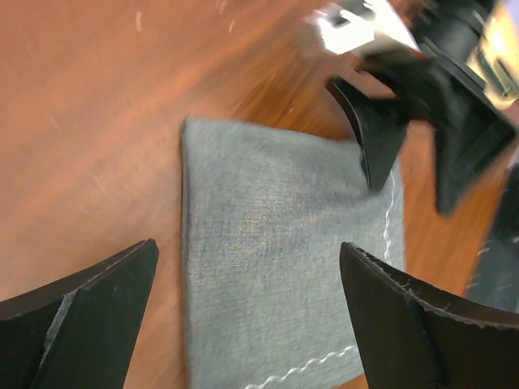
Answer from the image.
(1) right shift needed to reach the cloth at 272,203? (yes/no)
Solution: yes
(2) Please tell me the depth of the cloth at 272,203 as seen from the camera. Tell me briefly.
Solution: From the viewpoint of this photo, the cloth at 272,203 is 11.3 inches away.
